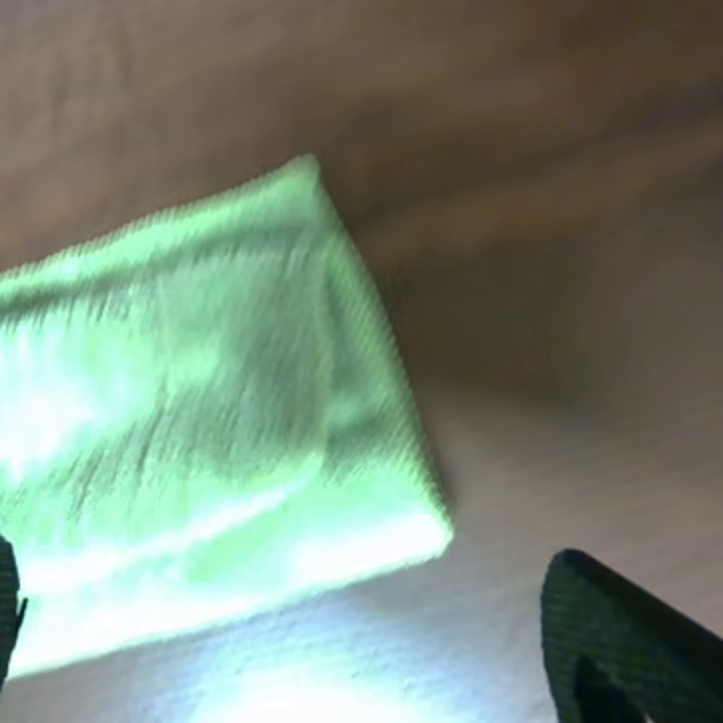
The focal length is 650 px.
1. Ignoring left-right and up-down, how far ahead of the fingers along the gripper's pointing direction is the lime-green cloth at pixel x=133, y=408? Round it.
Approximately 3 inches.
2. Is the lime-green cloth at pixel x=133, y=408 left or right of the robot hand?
Left.
